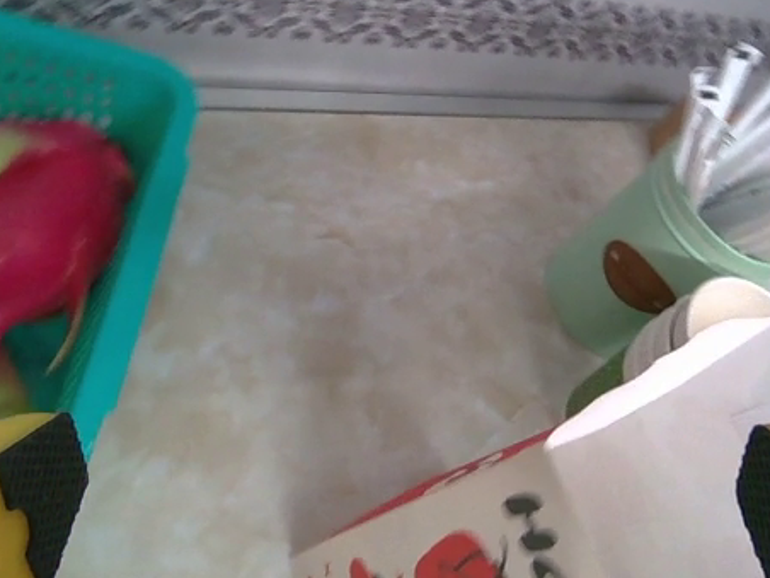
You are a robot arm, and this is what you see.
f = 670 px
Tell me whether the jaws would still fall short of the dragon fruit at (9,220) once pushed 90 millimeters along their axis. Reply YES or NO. YES
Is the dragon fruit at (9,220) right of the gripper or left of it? Left
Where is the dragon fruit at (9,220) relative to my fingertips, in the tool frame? Left by 188 millimeters / down by 70 millimeters / forward by 207 millimeters
